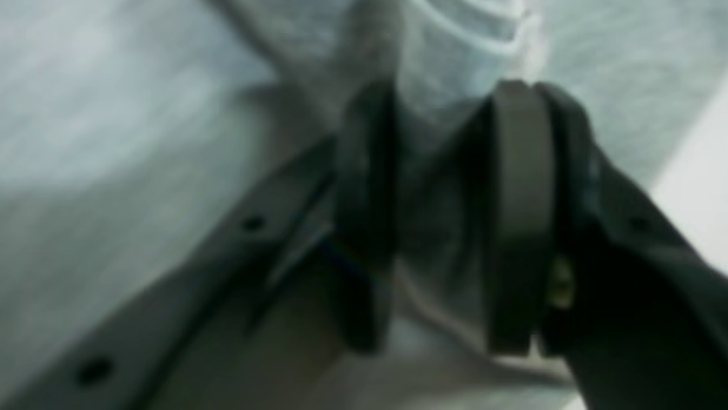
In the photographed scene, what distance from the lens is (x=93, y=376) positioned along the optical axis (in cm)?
6.7

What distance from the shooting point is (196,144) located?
0.130 m

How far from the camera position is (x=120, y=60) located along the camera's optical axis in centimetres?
13.3

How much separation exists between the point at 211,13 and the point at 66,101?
0.034 metres

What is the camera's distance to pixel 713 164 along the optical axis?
171 millimetres

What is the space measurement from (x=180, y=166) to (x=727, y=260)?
0.151 metres

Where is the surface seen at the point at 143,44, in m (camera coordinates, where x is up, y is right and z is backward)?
(0.032, -0.043, -0.131)

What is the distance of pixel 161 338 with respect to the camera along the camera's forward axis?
0.068 meters

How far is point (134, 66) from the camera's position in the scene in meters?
0.132

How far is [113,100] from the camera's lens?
0.134 metres

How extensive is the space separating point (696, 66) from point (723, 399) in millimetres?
124

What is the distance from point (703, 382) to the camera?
0.203ft

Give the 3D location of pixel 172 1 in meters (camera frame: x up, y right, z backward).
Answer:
(0.040, -0.036, -0.128)

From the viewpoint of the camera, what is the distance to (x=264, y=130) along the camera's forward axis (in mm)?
130

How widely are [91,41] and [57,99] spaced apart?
1.3 centimetres

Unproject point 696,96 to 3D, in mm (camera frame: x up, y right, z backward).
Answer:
(29, 88, -158)

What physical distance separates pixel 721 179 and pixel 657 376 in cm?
12.5
